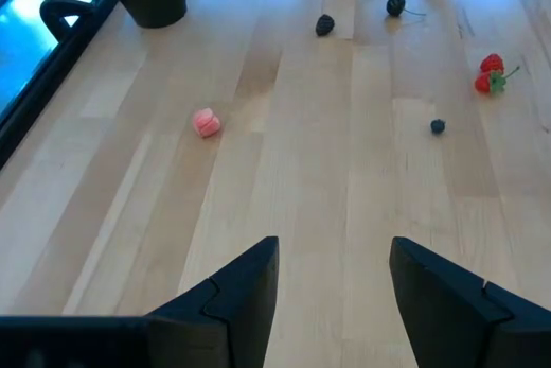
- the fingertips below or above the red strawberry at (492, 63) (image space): below
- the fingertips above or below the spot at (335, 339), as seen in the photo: above
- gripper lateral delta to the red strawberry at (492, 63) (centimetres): 20.2 to the right
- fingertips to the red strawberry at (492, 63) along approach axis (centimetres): 32.3
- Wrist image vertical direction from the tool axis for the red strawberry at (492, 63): up
